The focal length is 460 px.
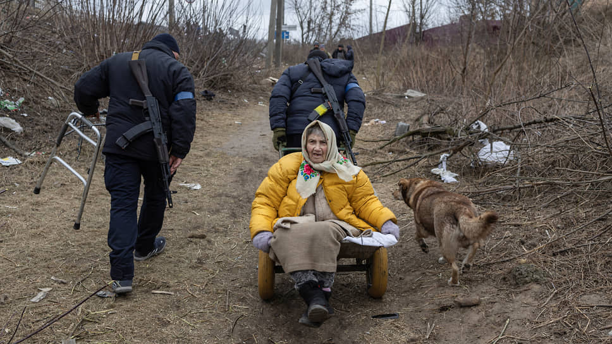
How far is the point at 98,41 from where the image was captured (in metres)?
9.05

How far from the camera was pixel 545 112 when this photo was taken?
6445 millimetres

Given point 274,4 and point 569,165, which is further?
point 274,4

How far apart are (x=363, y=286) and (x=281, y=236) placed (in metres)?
1.23

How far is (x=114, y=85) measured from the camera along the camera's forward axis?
3.62m

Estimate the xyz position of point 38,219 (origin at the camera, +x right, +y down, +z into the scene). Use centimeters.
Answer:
(-282, 50, 488)

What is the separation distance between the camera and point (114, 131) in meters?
3.55

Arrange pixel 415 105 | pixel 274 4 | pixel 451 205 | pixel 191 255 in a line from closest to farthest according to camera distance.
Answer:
1. pixel 451 205
2. pixel 191 255
3. pixel 415 105
4. pixel 274 4

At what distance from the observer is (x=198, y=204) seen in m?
6.09

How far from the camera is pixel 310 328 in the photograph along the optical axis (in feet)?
11.1

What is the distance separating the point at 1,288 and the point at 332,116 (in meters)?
3.16

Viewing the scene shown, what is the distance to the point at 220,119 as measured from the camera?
1196 centimetres

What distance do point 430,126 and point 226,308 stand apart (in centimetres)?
611

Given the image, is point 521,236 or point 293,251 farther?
point 521,236

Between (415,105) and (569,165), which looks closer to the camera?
(569,165)

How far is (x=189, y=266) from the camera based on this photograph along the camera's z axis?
4.30 meters

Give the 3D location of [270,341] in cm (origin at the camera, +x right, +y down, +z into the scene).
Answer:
(-25, 117, 319)

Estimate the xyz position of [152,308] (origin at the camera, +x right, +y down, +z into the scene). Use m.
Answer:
(-1.15, 1.02, 3.44)

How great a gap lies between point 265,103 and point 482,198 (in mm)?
11036

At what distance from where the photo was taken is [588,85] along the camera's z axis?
5.57 metres

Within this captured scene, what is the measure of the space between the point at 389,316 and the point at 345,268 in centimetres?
48

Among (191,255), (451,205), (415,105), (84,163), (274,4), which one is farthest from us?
(274,4)

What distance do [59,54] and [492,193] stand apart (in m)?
7.59
